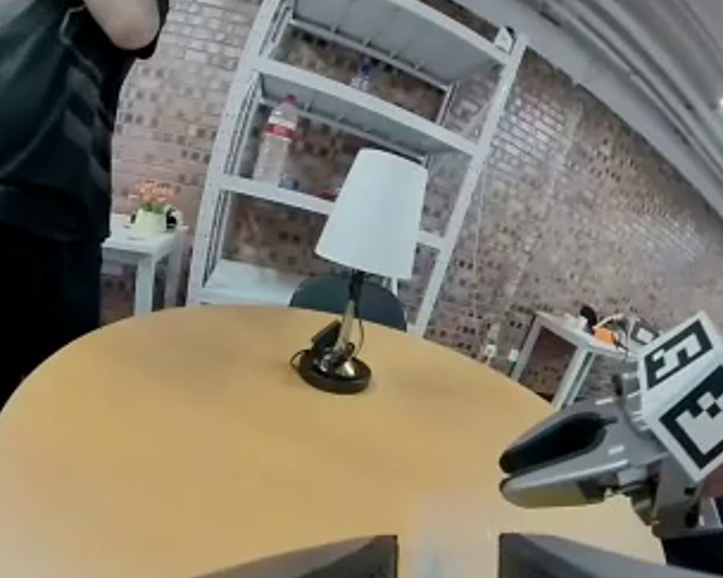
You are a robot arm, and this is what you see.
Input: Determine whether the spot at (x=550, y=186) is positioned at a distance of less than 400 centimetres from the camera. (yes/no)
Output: Yes
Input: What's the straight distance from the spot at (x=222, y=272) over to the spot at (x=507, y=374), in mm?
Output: Roughly 2293 millimetres in a straight line.
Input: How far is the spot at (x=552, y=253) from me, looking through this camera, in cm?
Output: About 264.4 centimetres.
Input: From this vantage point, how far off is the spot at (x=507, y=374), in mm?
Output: Looks like 2796 millimetres.
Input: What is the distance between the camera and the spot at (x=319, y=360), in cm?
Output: About 61.7 centimetres.
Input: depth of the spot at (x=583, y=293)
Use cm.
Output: Roughly 283.4 centimetres from the viewpoint.
